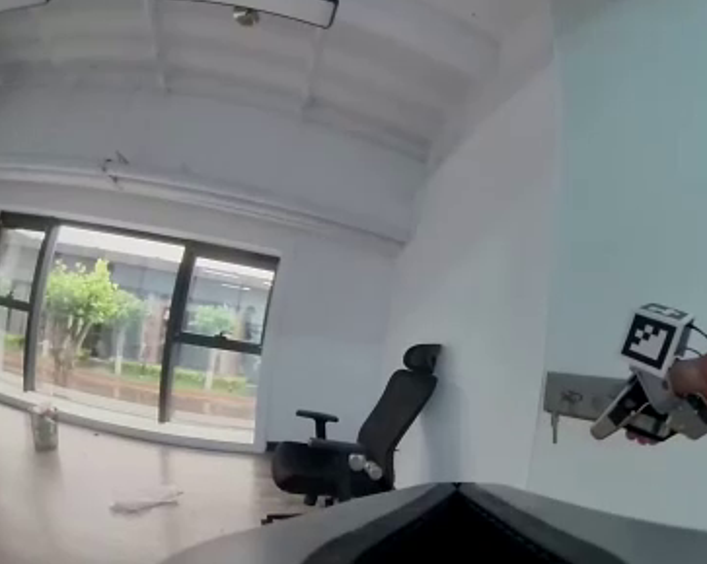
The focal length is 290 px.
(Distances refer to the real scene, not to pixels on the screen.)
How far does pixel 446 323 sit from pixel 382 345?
1.292m

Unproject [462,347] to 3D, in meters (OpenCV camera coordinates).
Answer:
(0.535, 0.323, 1.369)

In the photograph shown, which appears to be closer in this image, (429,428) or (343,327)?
(429,428)

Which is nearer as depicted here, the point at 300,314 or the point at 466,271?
the point at 466,271

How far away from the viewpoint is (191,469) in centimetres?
196.2

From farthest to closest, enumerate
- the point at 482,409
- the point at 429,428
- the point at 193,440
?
1. the point at 193,440
2. the point at 429,428
3. the point at 482,409

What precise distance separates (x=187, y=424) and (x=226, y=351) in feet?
2.685

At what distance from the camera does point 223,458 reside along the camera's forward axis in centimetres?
226.3

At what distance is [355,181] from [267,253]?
3.543 feet

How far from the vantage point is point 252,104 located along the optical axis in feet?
9.613

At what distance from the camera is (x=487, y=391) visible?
1.069m

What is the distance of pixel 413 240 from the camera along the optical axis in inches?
100.72

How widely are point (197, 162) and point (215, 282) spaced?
44.57 inches

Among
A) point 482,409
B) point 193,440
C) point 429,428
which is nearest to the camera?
point 482,409

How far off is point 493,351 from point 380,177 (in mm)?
2364

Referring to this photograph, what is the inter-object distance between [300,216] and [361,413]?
1.854 m

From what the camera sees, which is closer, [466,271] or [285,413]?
[466,271]

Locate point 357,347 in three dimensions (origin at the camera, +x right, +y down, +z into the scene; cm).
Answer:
(2.2, 61.1, 277.9)

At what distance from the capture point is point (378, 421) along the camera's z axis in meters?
1.551

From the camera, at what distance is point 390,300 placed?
2.853 m

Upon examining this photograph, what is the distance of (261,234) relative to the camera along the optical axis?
290.1 centimetres

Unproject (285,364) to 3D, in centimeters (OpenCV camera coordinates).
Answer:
(-63.8, 72.9, 268.5)

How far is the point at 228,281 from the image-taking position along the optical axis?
9.909ft
